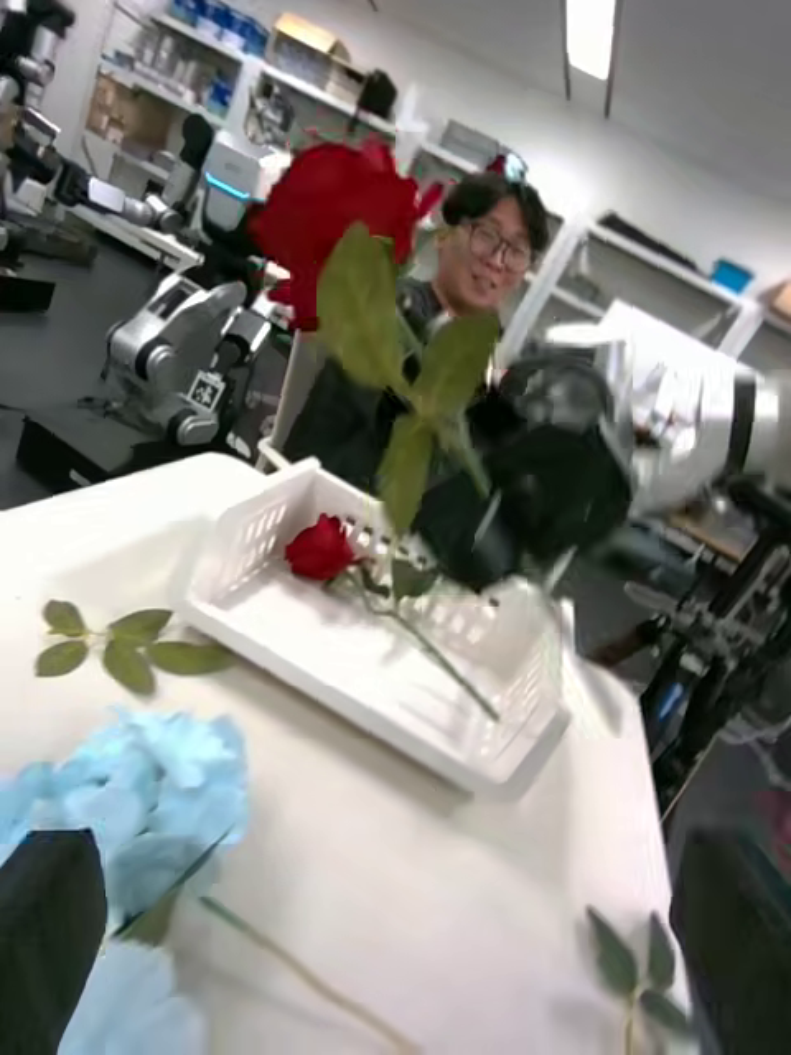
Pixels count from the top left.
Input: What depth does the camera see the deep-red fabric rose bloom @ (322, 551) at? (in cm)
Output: Roughly 73.3 centimetres from the viewpoint.
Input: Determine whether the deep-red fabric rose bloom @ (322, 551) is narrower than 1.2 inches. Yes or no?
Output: no
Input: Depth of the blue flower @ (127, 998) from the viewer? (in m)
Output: Approximately 0.232 metres.
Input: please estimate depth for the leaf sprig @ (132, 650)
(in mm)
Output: The depth is 540 millimetres.
